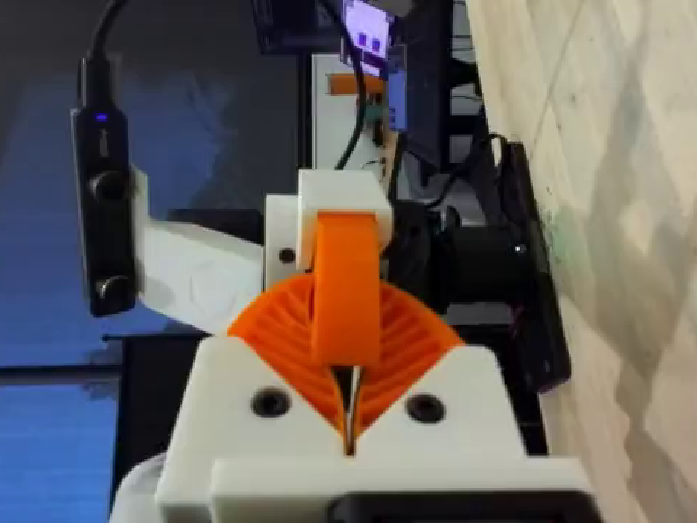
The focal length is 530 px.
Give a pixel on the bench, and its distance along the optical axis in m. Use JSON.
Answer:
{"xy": [680, 218], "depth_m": 0.251}

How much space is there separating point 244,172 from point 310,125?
36.8cm

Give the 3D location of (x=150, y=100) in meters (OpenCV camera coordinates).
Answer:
(-0.948, -0.768, 2.506)

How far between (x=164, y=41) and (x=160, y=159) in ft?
2.091

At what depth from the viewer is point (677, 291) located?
0.255m

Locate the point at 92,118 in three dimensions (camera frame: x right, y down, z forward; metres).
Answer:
(-0.132, -0.074, 0.269)

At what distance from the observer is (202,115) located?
2.501 metres

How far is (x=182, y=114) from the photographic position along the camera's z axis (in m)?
2.498

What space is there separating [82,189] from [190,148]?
2.305 meters

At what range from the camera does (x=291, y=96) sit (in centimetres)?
254.6

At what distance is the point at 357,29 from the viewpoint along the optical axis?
5.820 feet

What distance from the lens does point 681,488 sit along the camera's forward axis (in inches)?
10.10

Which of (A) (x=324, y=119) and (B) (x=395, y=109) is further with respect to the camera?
(A) (x=324, y=119)

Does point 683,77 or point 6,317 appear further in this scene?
point 6,317

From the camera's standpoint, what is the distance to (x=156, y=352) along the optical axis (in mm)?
1775

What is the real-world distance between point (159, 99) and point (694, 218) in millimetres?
2615

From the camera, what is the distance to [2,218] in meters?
2.307

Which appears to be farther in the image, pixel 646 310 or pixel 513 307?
pixel 513 307
